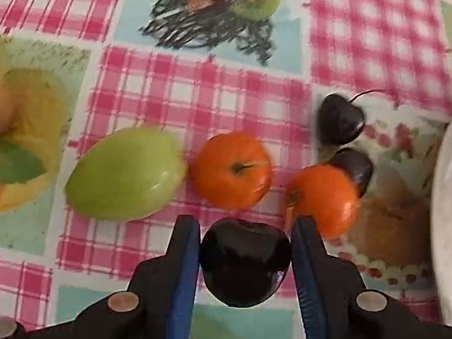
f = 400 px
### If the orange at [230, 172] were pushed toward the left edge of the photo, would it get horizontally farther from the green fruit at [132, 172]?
No.

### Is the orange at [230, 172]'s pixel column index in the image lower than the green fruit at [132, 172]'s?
No.

